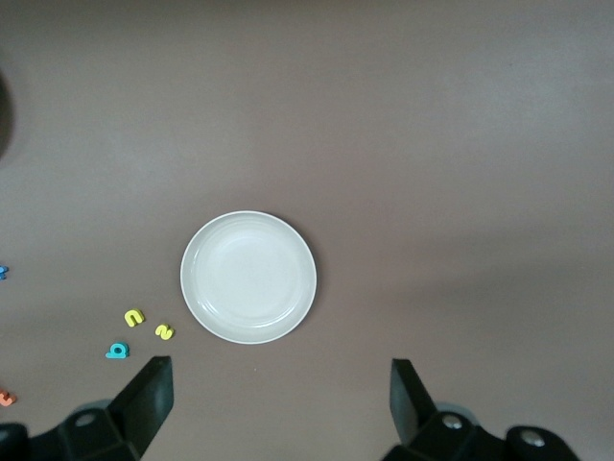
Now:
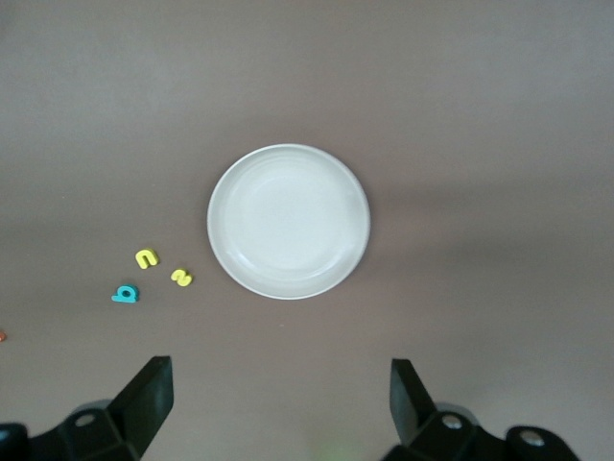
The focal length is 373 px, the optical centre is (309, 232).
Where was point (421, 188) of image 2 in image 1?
[360, 236]
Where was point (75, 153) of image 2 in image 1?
[73, 234]
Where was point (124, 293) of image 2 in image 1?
[116, 350]
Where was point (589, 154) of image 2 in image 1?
[500, 193]
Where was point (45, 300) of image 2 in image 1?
[49, 362]
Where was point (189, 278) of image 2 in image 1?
[170, 331]
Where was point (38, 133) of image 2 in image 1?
[44, 221]
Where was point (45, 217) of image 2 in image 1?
[50, 289]
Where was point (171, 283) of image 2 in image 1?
[155, 338]
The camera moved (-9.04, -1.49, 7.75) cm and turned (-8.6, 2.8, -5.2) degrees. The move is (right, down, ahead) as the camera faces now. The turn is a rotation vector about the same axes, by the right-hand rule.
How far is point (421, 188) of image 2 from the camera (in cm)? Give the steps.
Same point in image 1: (360, 236)
Lens distortion: small
Corrected for the turn = (360, 236) rotated by (8.6, -2.8, 5.2) degrees = (344, 184)
Disparity in x = 344 - 421 = -77 px
Pixels from centre = 344 - 309 = 35 px
Depth = (focal length * move right - pixels from centre * move ahead) / disparity = (373 * (-9.04) - 35 * 7.75) / (-77) = (-3371.92 - 271.25) / (-77) = -3643.17 / (-77) = 47.3 cm
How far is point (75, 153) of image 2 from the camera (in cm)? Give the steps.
Same point in image 1: (73, 234)
Lens distortion: small
Corrected for the turn = (73, 234) rotated by (8.6, -2.8, 5.2) degrees = (46, 153)
Disparity in x = 46 - 75 = -29 px
Pixels from centre = 46 - 309 = -263 px
Depth = (focal length * move right - pixels from centre * move ahead) / disparity = (373 * (-9.04) - (-263) * 7.75) / (-29) = (-3371.92 - (-2038.25)) / (-29) = -1333.67 / (-29) = 46.0 cm
